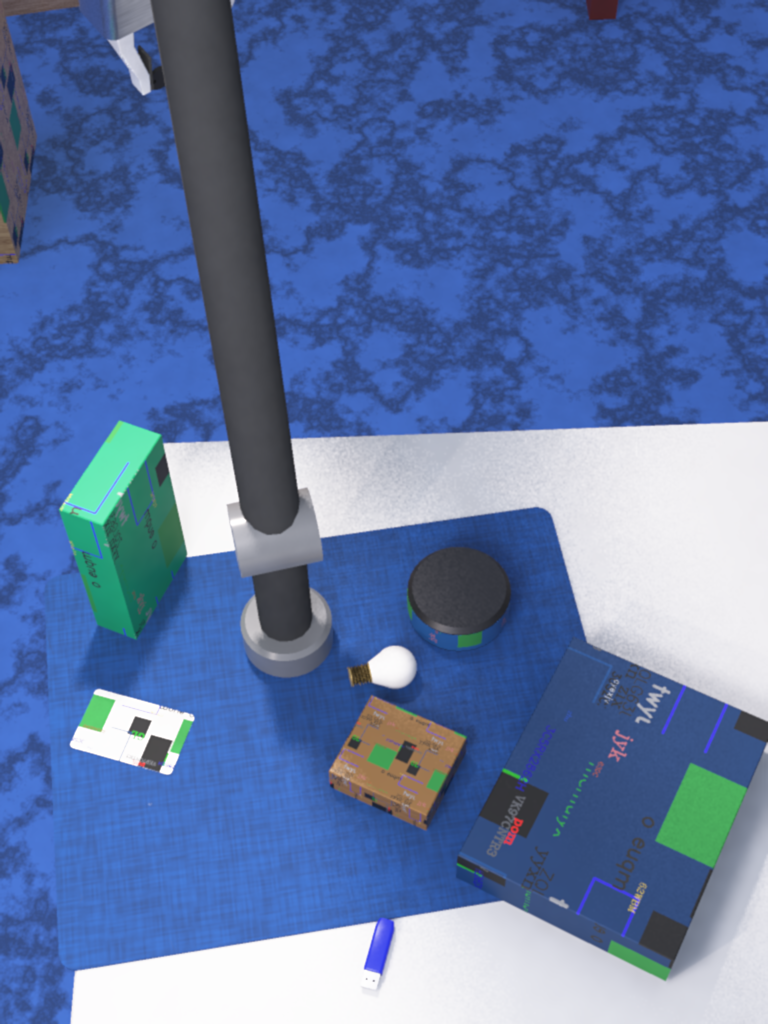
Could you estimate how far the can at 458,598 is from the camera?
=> about 122.6 cm
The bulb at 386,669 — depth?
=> about 119.5 cm
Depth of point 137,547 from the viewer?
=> about 118.7 cm
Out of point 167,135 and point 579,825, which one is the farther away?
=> point 167,135
